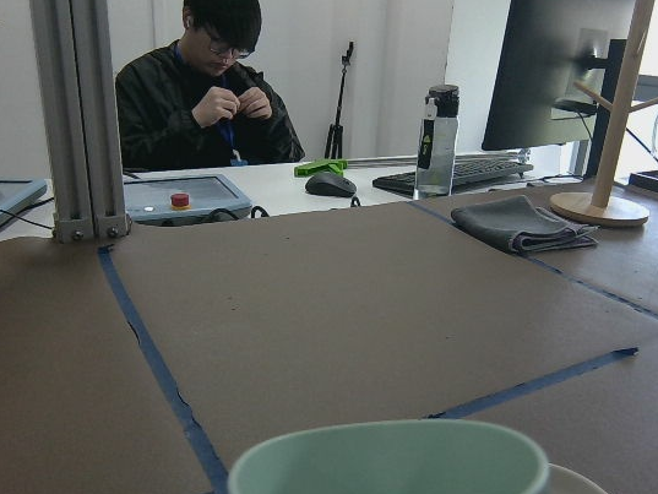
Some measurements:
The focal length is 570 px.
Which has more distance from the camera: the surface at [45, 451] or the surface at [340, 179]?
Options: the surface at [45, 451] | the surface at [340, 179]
the surface at [340, 179]
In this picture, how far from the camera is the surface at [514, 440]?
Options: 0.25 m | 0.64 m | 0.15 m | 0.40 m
0.15 m
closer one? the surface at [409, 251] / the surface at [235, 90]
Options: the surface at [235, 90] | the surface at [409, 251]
the surface at [409, 251]
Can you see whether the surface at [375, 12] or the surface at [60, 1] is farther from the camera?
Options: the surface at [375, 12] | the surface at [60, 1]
the surface at [375, 12]
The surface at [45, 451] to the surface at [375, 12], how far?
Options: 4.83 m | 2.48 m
2.48 m
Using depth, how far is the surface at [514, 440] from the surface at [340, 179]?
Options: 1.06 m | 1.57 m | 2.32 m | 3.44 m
1.06 m
